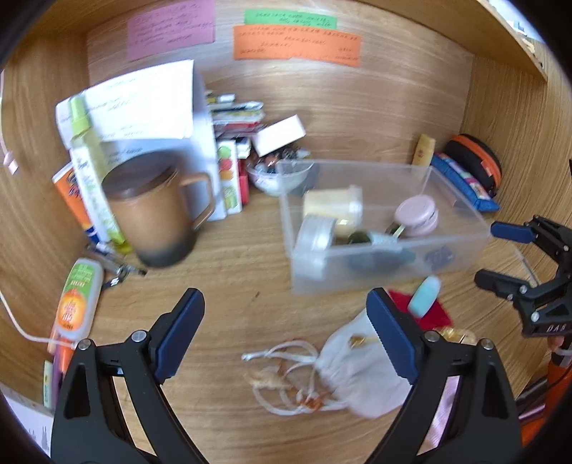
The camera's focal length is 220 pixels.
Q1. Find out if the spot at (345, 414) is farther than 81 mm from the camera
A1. yes

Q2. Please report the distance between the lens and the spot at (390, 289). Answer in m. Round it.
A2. about 0.22 m

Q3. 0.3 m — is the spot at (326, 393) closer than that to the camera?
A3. yes

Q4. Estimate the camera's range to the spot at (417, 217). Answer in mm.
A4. about 233 mm

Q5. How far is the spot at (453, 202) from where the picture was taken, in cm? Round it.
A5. about 25 cm

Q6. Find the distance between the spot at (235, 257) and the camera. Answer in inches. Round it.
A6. about 10 in

